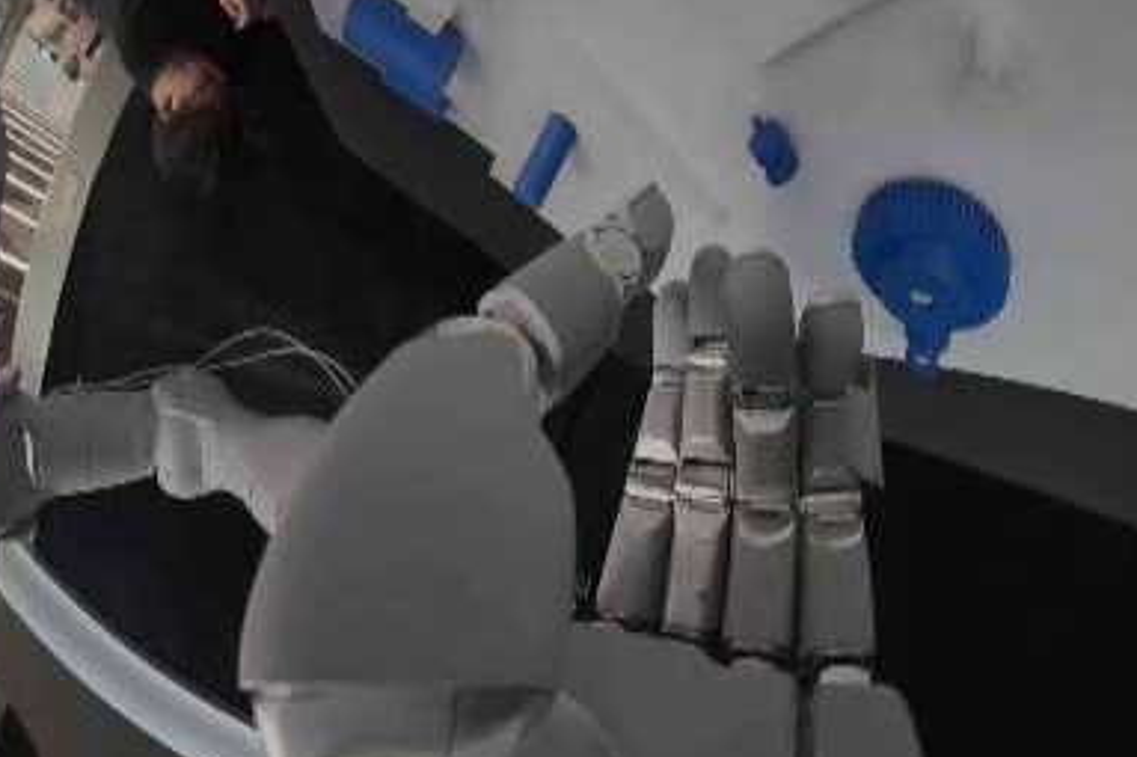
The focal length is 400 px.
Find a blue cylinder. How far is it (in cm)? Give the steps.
Location: (553, 143)
Edge pixels: (525, 200), (565, 121)
Span in pixels = sqrt((565 - 525)^2 + (200 - 121)^2) = 89 px
Real span ≈ 3.7 cm
Distance from the camera = focal length * real span / span in pixels = 400 * 3.7 / 89 = 16.6 cm
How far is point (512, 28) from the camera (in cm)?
15.6
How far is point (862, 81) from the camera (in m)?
0.086
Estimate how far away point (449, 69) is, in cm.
18.5
